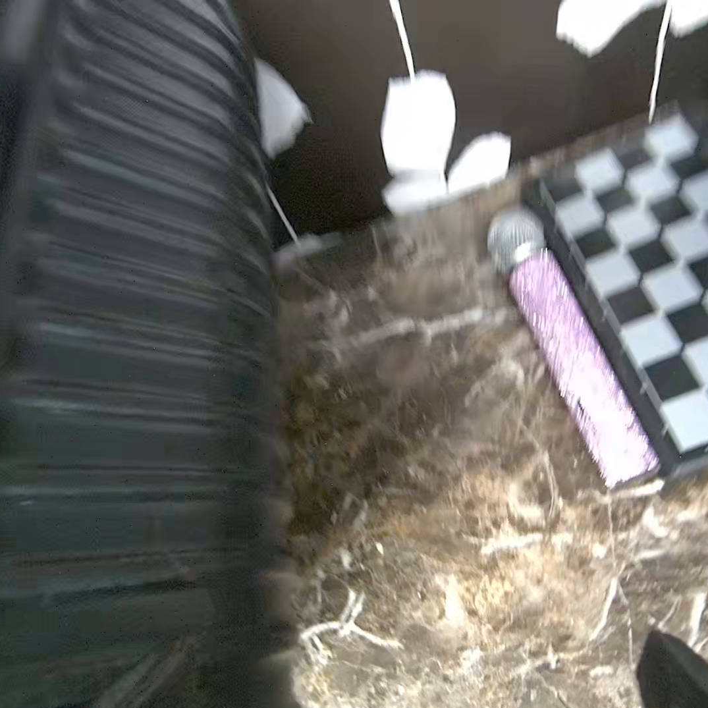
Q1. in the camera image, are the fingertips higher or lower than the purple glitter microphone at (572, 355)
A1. lower

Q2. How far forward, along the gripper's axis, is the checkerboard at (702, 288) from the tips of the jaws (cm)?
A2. 27.8

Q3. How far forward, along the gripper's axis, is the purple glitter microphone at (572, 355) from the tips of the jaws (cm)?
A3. 25.9

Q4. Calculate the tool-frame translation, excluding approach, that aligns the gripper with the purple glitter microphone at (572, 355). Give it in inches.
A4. 4.8 right, 1.3 down

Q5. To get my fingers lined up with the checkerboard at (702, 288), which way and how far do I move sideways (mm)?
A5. 220 right

